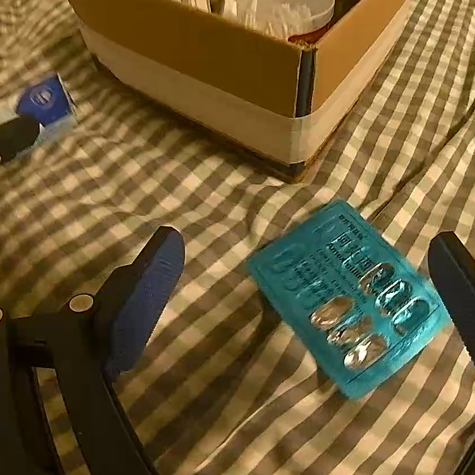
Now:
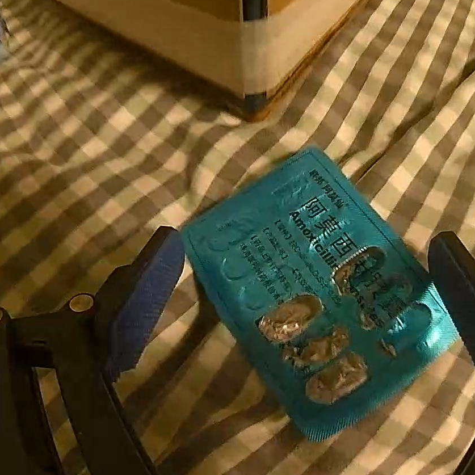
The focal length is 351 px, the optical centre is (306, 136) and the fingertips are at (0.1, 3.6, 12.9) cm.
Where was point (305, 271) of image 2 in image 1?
[340, 281]
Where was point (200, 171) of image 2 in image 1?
[257, 219]
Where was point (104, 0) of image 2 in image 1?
[168, 87]
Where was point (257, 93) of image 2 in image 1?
[298, 162]
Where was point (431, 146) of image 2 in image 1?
[423, 194]
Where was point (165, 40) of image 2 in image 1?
[225, 123]
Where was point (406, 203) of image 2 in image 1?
[406, 234]
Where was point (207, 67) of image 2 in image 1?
[261, 145]
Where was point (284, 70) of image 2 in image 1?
[317, 145]
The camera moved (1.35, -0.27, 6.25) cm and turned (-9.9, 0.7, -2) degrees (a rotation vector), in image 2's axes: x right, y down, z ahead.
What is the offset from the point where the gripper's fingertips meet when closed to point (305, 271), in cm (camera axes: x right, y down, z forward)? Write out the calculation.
Match in image 1: (340, 281)
Lens distortion: too large to triangulate
Estimated depth ≈ 11.8 cm
Right of the camera ≈ 0.0 cm
Down from the camera ≈ 4.8 cm
Offset = (right, down, depth) − fingertips = (0.0, 4.8, 11.8) − (0.1, 3.6, 12.9) = (-0.1, 1.2, -1.1) cm
Would the fingertips close on that exact spot? yes
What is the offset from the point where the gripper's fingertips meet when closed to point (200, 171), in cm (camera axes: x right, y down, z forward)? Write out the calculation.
Match in image 1: (257, 219)
Lens distortion: small
Corrected for the turn = (257, 219) rotated by (9.9, -0.7, 2) degrees = (252, 155)
Shift in x = 252 − 200 = 52 px
Pixels from centre = 252 − 306 = -54 px
Depth = (focal length × move right − pixels from centre × move ahead) / shift = (351 × 1.35 − (-54) × 6.25) / 52 = (473.85 − (-337.5)) / 52 = 811.35 / 52 = 15.6 cm
Right of the camera ≈ -4.9 cm
Down from the camera ≈ 1.6 cm
Offset = (right, down, depth) − fingertips = (-4.9, 1.6, 15.6) − (0.1, 3.6, 12.9) = (-5.0, -2.0, 2.7) cm
Would the fingertips close on that exact spot? no
